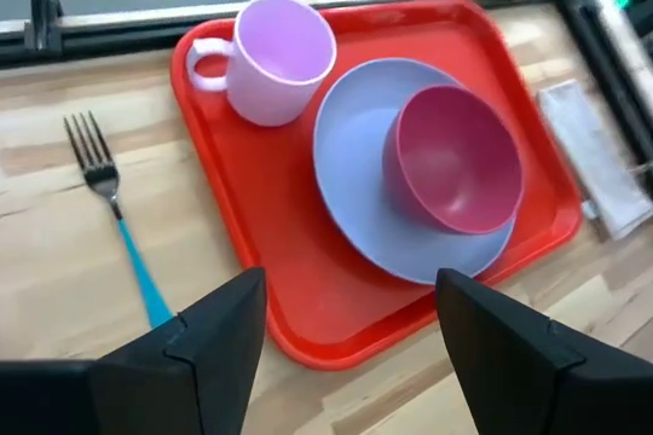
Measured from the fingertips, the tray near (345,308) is 27.9 centimetres away.
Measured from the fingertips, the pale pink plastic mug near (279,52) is 32.2 centimetres away.
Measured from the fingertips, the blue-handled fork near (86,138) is 32.3 centimetres away.
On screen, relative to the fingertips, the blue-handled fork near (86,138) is higher.
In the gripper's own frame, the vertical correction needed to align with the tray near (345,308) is 15.4 centimetres down.
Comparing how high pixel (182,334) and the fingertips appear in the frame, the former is lower.
